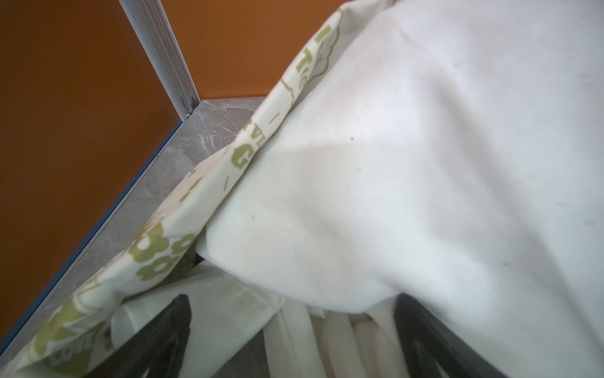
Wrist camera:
In this image, the large cream cloth at pixel (422, 184) sits on the gripper's right.
